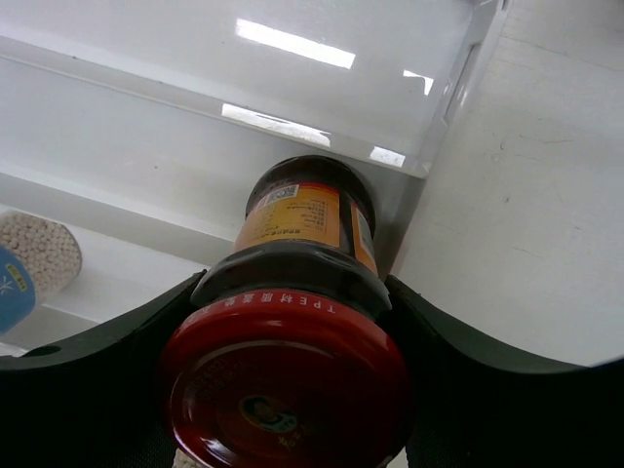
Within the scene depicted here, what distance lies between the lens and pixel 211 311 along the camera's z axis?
88mm

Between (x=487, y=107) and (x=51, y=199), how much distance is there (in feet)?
0.850

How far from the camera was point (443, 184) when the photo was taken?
0.204 m

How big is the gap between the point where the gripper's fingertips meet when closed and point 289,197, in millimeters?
33

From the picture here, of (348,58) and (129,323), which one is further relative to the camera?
(348,58)

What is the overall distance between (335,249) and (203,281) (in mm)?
39

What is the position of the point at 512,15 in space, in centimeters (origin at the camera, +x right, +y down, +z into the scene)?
(8.9, -10.0, 16.8)

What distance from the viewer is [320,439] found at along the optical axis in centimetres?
9.6

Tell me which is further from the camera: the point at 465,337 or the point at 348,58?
the point at 348,58

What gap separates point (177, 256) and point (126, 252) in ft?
0.118

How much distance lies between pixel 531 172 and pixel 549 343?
11.3cm

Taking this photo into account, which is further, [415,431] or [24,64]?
[24,64]

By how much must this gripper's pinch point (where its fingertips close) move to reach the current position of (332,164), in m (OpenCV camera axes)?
(0.017, -0.054, 0.040)

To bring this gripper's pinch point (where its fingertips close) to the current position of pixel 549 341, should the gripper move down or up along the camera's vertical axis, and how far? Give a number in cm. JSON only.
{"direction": "down", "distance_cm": 4.7}

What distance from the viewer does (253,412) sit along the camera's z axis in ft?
0.309

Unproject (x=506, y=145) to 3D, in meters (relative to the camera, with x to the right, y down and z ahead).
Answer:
(0.098, -0.047, 0.191)

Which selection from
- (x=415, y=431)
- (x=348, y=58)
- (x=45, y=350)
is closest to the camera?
(x=45, y=350)

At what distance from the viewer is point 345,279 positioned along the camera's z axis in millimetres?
100

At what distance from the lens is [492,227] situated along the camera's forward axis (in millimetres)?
210

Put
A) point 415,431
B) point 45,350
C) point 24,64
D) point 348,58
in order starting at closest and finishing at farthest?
1. point 45,350
2. point 415,431
3. point 348,58
4. point 24,64

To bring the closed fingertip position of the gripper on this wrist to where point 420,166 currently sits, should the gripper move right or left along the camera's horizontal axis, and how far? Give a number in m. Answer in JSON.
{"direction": "right", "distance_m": 0.062}

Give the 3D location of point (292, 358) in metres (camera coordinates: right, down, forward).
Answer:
(-0.004, 0.027, 0.086)

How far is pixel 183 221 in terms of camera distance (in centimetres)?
23.1

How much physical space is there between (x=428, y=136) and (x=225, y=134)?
4.14 inches

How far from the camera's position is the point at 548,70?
17.5cm

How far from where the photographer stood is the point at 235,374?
0.292ft

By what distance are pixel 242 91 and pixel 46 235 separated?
0.502 ft
